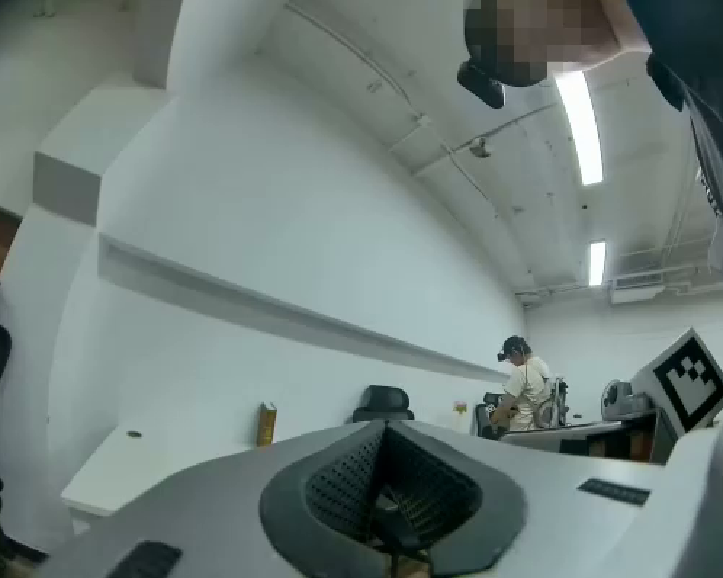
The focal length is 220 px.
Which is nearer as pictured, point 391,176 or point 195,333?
point 195,333

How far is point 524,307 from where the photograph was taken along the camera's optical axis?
392.3cm

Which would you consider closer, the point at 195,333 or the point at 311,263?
the point at 195,333

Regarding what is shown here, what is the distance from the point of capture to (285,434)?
3.229ft

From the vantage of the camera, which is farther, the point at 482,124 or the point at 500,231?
the point at 500,231

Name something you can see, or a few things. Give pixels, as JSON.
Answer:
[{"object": "table", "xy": [105, 472]}]

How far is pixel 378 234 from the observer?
4.933ft

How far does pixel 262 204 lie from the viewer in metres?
1.032

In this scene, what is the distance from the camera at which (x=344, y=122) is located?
1.534 m

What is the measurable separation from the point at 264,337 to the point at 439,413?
1.704m

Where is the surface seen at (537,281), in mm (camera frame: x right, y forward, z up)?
(3218, 3311, 221)

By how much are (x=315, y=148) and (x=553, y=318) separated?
4825 mm

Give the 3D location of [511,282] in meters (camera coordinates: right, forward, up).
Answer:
(2.596, 3.311, 0.164)

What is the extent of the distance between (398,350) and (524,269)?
107.12 inches

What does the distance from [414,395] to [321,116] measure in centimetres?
225.9

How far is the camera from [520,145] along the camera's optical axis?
1.557 m

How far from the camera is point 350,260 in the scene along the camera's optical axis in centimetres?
130.9

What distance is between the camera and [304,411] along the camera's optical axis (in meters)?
1.083
